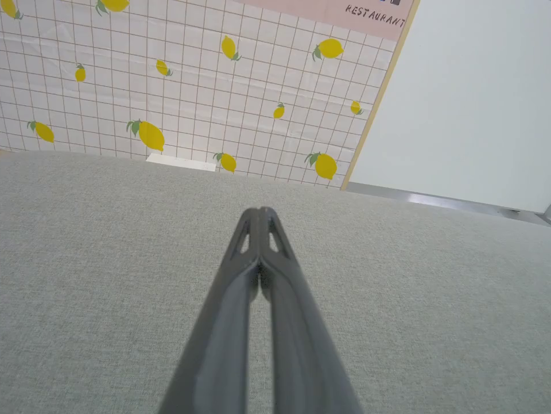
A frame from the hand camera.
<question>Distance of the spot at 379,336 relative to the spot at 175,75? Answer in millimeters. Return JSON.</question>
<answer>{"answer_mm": 820}</answer>
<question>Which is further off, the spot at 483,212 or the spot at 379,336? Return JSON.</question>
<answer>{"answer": "spot at 483,212"}</answer>
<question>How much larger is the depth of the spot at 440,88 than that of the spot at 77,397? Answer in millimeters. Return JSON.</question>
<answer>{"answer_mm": 922}</answer>
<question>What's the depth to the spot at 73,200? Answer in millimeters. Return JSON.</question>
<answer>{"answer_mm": 293}</answer>
